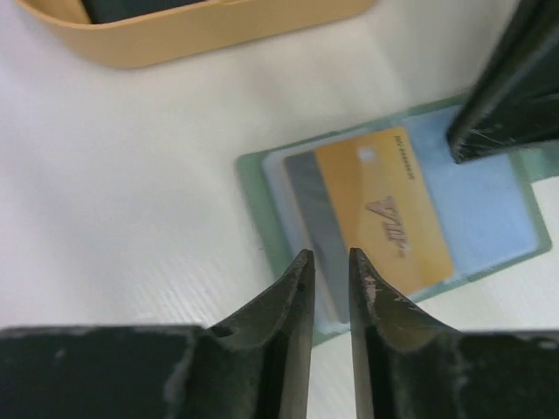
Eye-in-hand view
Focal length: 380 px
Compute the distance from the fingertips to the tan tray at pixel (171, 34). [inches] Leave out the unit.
5.0
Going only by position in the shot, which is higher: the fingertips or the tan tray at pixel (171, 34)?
the tan tray at pixel (171, 34)
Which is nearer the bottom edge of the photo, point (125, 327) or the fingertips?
point (125, 327)
